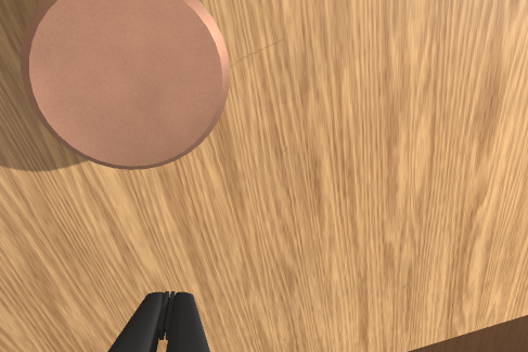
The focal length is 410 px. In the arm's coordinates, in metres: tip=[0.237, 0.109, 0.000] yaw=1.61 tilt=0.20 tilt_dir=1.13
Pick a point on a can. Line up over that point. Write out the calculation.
Can: at (125, 65)
Going straight down, the gripper lands at: (159, 181)
Offset right in the picture: about -0.010 m
Offset up in the picture: about 0.075 m
Picture right, in the arm's axes = (cos(yaw), sin(yaw)) = (cos(1.61), sin(1.61)) = (-0.039, 0.999)
Picture up, in the arm's axes = (-sin(yaw), cos(yaw)) = (-0.999, -0.039)
Move = offset right * picture right + offset up * picture up = -0.010 * (-0.039, 0.999) + 0.075 * (-0.999, -0.039) = (-0.075, -0.013) m
Goal = tip + move = (0.237, 0.109) + (-0.075, -0.013) = (0.162, 0.096) m
Distance to move = sqrt((-0.075)^2 + (-0.013)^2) = 0.076 m
Lined up to begin with (within 0.02 m)? 0.076 >= 0.02, so no
